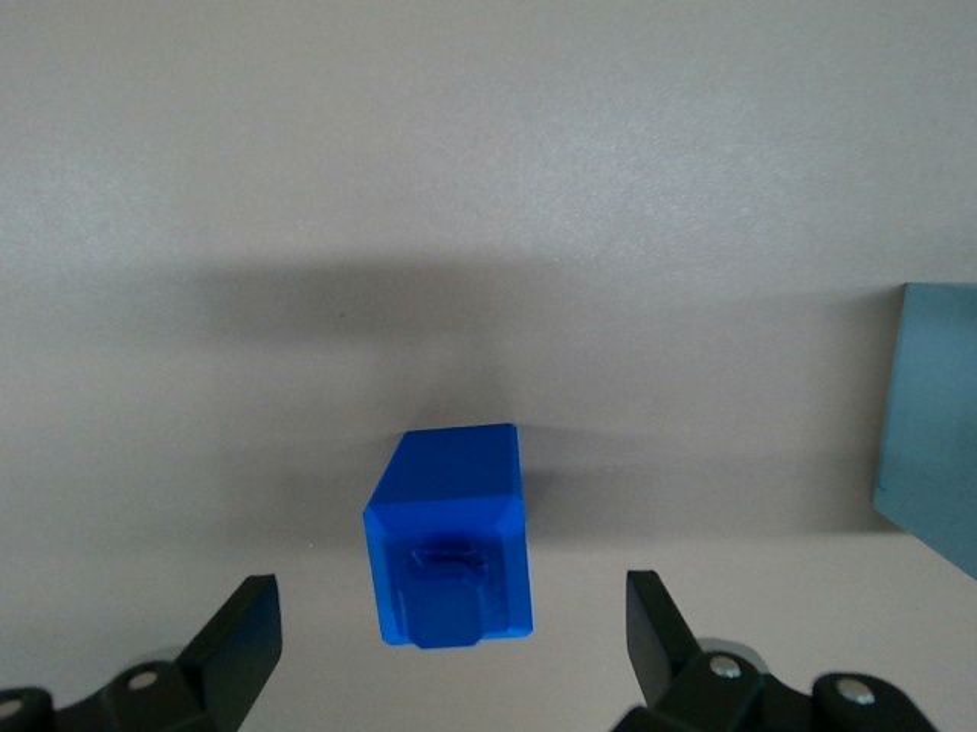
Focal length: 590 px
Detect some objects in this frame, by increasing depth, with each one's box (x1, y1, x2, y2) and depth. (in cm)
- blue plastic box: [363, 424, 533, 648]; 16.5 cm
- teal box: [875, 284, 977, 578]; 20.4 cm

